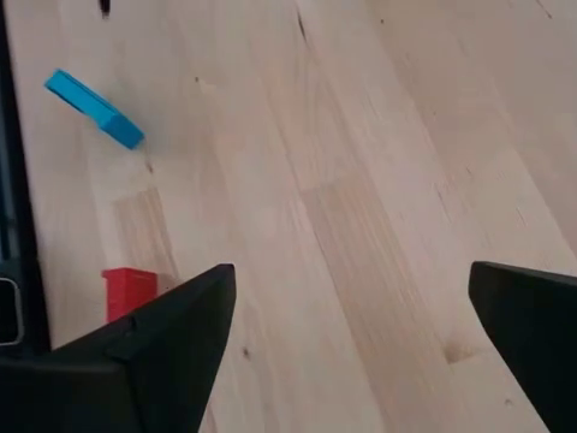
Prompt: What's the distance to the surface at (488, 199) from the camera position?
1: 187 cm 2: 47 cm 3: 23 cm 4: 94 cm
Response: 3

Prompt: By how much does the camera's distance to the surface at (227, 67) exceed its distance to the surface at (531, 140)?
1: 18 cm 2: 12 cm 3: 8 cm 4: 6 cm
Response: 4

Prompt: Depth of the surface at (346, 33) from the viewer?
1: 8 cm 2: 12 cm 3: 18 cm 4: 28 cm
Response: 4

